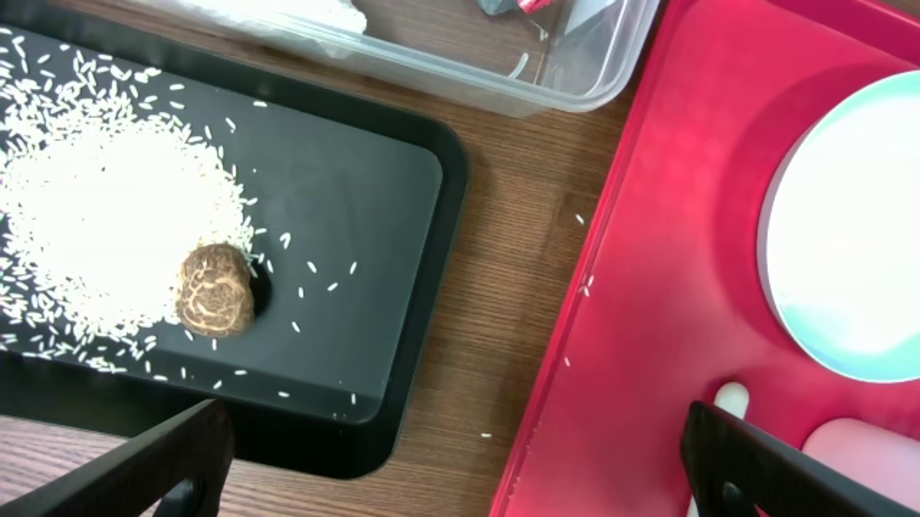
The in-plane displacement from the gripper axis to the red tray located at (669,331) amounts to 12.9 centimetres to the right and 9.4 centimetres down.
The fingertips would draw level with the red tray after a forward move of 16.8 centimetres.
